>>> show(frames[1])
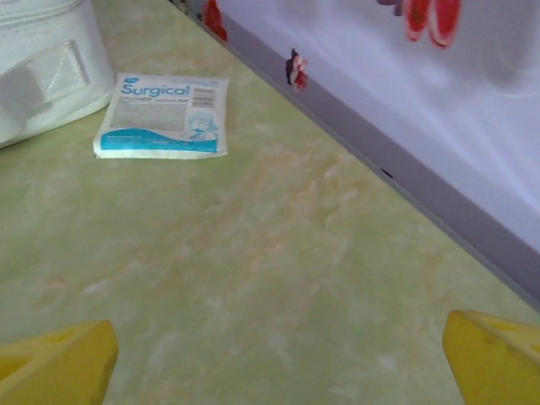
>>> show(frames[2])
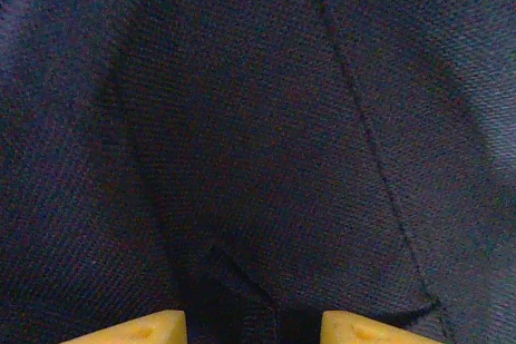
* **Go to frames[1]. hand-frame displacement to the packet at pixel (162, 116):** left by 91 millimeters / up by 25 millimeters / forward by 200 millimeters
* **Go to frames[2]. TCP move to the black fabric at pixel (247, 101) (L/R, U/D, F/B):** left by 1 millimeter / up by 39 millimeters / forward by 20 millimeters
